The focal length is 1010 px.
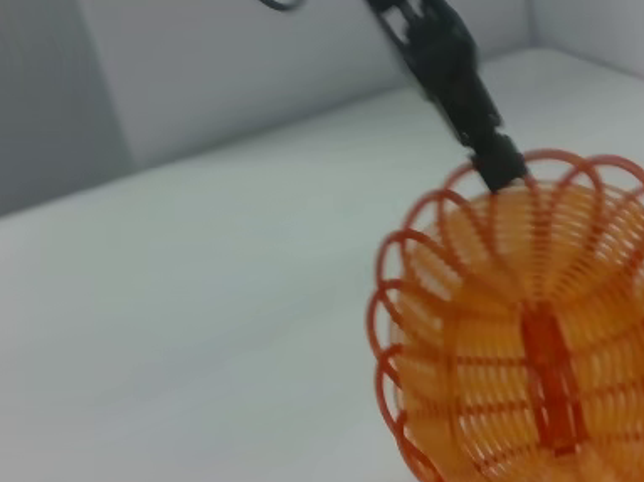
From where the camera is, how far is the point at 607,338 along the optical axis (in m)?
0.428

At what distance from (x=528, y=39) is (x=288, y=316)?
50.4 centimetres

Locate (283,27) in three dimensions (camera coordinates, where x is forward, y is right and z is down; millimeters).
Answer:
(924, -35, -193)

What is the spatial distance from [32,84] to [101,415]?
2.068 ft

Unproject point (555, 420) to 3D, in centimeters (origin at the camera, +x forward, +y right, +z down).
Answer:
(42.7, 9.8, 7.5)

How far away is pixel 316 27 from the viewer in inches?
36.77

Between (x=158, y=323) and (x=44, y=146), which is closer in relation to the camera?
(x=158, y=323)

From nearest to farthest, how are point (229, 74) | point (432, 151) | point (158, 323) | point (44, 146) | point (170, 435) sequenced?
point (170, 435), point (158, 323), point (432, 151), point (229, 74), point (44, 146)

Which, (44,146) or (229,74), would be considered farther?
(44,146)

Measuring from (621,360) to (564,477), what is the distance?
55mm

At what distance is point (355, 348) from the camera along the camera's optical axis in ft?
1.860

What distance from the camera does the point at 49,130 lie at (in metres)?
1.128

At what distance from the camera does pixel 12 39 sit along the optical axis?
42.69 inches

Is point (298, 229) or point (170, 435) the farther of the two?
point (298, 229)

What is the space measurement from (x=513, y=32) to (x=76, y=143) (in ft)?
1.612

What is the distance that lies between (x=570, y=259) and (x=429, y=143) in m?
0.403

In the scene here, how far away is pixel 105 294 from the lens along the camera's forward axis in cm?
70.8

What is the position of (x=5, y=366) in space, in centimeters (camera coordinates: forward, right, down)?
(64.6, -20.0, 8.0)

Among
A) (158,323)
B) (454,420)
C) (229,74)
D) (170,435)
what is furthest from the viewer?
(229,74)

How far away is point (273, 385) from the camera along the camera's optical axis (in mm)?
553

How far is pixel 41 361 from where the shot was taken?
0.642 meters

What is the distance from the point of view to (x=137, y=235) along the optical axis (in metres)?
0.791

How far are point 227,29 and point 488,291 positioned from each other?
541mm
